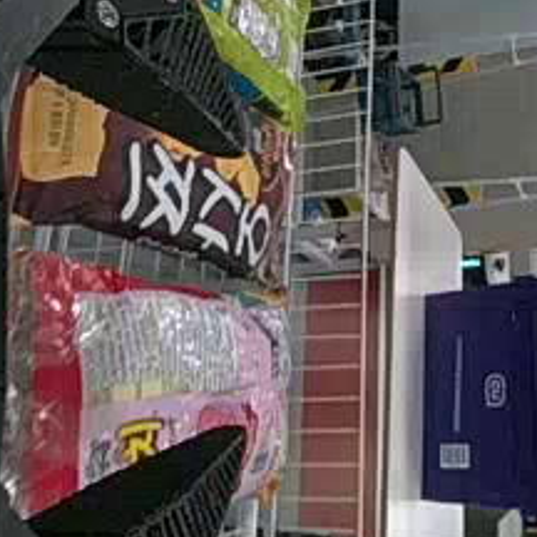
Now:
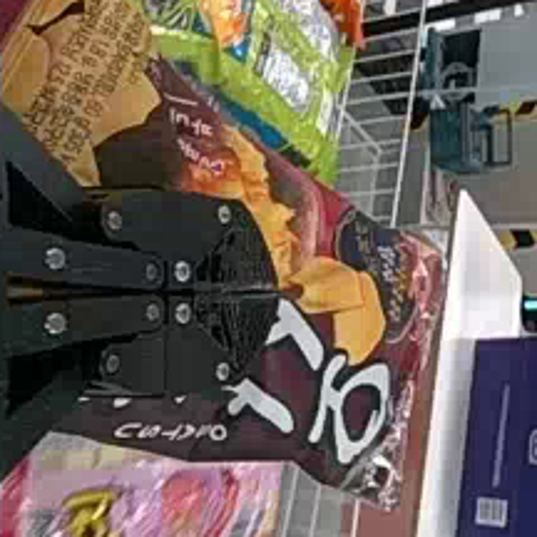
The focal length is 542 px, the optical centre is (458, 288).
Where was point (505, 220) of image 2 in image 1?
[440, 178]
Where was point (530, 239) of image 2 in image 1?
[464, 197]
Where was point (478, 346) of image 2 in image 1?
[428, 300]
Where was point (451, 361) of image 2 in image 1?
[403, 318]
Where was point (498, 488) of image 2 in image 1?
[459, 433]
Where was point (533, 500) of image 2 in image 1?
[492, 441]
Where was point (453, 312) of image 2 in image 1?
[401, 270]
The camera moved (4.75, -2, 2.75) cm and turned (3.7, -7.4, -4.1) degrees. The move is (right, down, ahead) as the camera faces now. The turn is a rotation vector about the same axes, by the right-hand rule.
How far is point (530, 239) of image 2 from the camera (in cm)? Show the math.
Same point in image 1: (464, 197)
Lens distortion: small
Corrected for the turn = (464, 197) rotated by (-3.7, 7.4, 4.1) degrees = (539, 235)
Disparity in x = 539 - 530 = 9 px, too small to triangulate
Estimated depth ≈ 224.7 cm
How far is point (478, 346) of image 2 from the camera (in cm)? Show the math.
Same point in image 1: (428, 300)
Lens distortion: small
Corrected for the turn = (428, 300) rotated by (-3.7, 7.4, 4.1) degrees = (496, 335)
Disparity in x = 496 - 478 = 18 px
Pixels from centre = 496 - 458 = 38 px
Depth = (focal length · move right - pixels from centre · move ahead) / disparity = (542 · 4.75 - 38 · 2.75) / 18 = (2574.5 - 104.5) / 18 = 2470 / 18 = 137.2 cm
